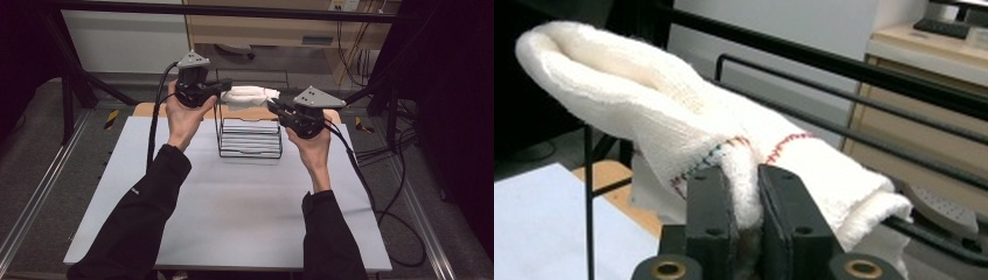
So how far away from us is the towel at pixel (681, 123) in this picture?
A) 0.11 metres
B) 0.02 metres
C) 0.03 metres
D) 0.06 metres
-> A)
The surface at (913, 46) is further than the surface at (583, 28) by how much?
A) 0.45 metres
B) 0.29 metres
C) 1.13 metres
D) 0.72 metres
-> C)
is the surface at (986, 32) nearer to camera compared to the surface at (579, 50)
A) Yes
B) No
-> B)
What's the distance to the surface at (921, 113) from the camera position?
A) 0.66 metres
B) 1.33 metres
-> B)
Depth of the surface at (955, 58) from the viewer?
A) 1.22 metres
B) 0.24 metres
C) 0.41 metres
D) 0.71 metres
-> A)
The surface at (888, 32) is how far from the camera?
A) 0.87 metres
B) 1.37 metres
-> B)
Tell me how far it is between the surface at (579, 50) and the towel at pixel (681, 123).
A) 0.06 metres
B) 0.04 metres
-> A)
